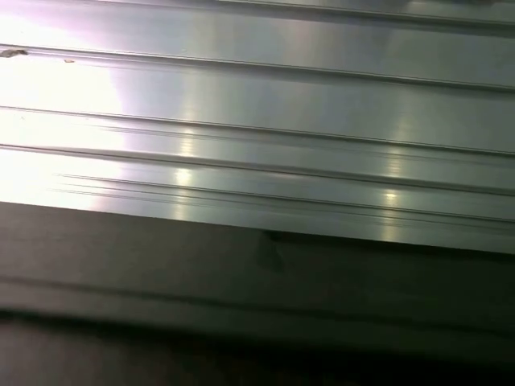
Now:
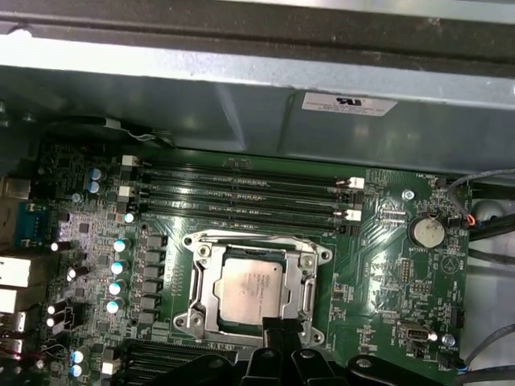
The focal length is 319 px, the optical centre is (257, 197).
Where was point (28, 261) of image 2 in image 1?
out of view
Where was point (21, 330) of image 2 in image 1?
out of view
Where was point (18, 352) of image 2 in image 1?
out of view
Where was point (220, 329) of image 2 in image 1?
out of view
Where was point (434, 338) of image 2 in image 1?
out of view
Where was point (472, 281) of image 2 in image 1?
out of view
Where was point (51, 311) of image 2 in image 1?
out of view
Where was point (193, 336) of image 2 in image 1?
out of view
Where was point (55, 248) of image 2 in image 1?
out of view
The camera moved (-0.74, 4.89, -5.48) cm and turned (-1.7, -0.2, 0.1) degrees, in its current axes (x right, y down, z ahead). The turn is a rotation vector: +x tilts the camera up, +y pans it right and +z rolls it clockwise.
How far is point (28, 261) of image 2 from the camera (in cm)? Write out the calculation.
Same point in image 1: out of view, so can't triangulate
Estimated depth: about 19.3 cm
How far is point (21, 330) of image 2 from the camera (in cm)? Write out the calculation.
Same point in image 1: out of view, so can't triangulate
Estimated depth: about 20.6 cm
